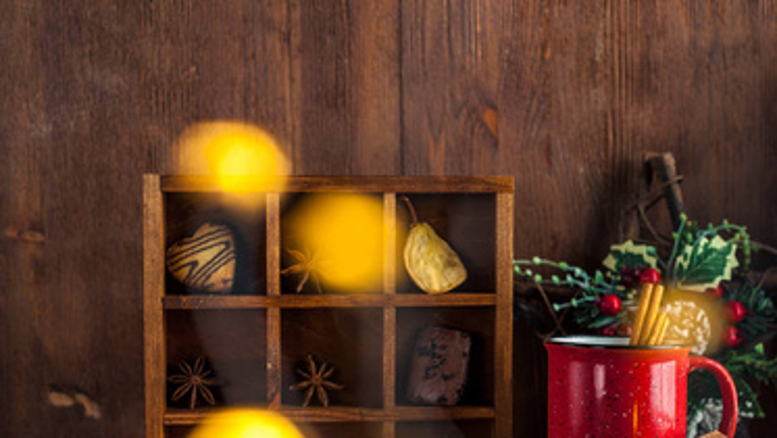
<question>Give me the depth of the wooden shelf box.</question>
<answer>Approximately 101 cm.</answer>
